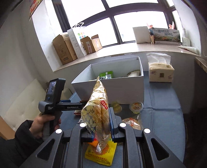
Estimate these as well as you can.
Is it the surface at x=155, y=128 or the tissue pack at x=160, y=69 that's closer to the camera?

The surface at x=155, y=128.

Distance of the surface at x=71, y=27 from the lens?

92.5 cm.

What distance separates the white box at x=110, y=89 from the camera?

27.4 cm.

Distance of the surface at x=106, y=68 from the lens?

45.1 cm.

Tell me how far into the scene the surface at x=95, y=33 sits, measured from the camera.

90.1 cm.

